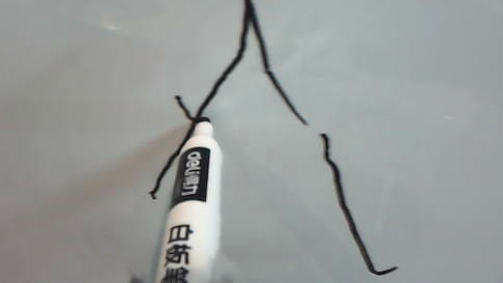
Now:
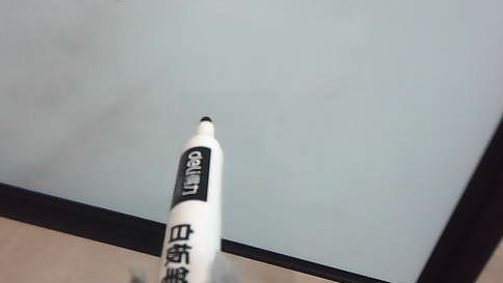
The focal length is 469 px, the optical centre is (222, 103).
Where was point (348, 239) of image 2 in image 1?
out of view
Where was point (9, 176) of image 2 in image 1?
out of view
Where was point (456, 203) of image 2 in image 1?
out of view
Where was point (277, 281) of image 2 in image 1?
out of view
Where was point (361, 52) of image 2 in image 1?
out of view
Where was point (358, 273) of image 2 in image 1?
out of view
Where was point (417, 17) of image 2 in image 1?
out of view
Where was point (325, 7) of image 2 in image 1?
out of view
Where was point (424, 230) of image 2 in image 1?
out of view
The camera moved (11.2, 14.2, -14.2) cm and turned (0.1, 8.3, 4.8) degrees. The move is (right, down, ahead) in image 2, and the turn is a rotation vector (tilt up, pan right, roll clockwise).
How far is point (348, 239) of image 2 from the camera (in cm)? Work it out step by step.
In image 1: out of view, so can't triangulate
Estimated depth ≈ 41.0 cm
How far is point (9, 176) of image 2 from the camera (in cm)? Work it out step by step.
In image 1: out of view, so can't triangulate
Estimated depth ≈ 46.6 cm
